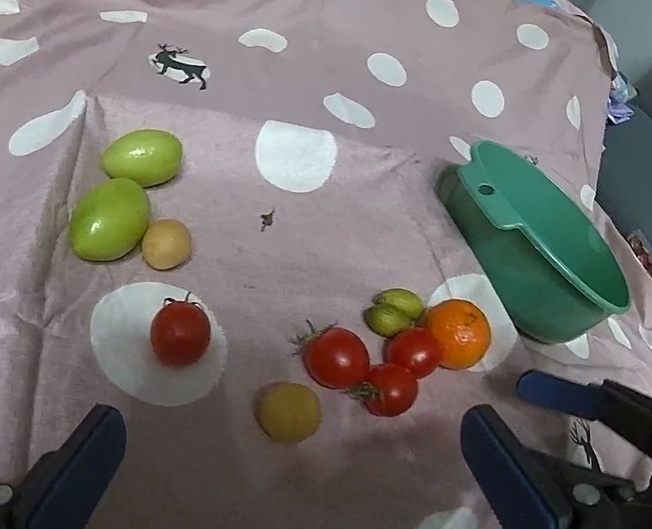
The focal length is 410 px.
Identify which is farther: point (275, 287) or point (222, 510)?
point (275, 287)

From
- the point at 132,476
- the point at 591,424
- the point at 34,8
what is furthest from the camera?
the point at 34,8

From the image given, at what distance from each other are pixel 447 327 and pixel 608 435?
22.5cm

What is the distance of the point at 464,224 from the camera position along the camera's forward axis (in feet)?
1.00

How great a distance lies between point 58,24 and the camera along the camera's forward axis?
0.33m

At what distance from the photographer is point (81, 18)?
361 millimetres

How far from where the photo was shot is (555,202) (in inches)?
15.79

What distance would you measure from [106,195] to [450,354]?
0.21 metres

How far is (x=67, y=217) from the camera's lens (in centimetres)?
17.4

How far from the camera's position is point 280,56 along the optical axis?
1.606 ft

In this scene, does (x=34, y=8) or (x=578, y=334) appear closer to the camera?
(x=578, y=334)

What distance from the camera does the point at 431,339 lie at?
0.22 meters

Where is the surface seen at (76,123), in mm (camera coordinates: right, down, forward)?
(-154, -92, 206)

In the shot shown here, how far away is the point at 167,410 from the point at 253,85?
35.3cm

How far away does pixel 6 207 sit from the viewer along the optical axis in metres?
0.16

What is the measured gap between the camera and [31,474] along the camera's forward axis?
61mm

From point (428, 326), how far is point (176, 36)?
0.45 metres

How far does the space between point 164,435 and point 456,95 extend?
675mm

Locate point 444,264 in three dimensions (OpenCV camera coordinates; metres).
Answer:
(0.088, -0.001, 0.288)

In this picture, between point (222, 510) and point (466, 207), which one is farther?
point (466, 207)

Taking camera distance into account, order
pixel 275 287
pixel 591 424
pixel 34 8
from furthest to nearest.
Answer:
pixel 34 8, pixel 591 424, pixel 275 287

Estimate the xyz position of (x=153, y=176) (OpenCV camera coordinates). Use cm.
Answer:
(-10.5, -5.6, 22.8)

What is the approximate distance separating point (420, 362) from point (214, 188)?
0.570ft
